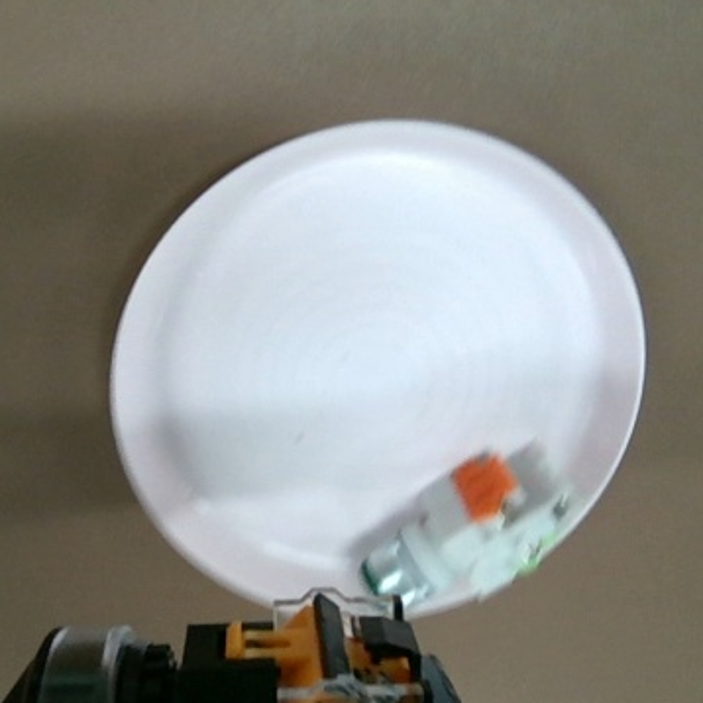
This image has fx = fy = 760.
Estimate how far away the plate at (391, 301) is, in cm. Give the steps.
Real size: about 18.2 cm
Edge pixels: (114, 426), (630, 280)
Size in the image = sqrt((630 - 114)^2 + (426 - 280)^2) = 536 px
Distance from the camera = focal length * real size / size in the image = 760 * 18.2 / 536 = 25.8 cm
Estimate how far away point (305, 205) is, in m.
0.250
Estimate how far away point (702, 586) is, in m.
0.321
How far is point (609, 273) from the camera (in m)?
0.255
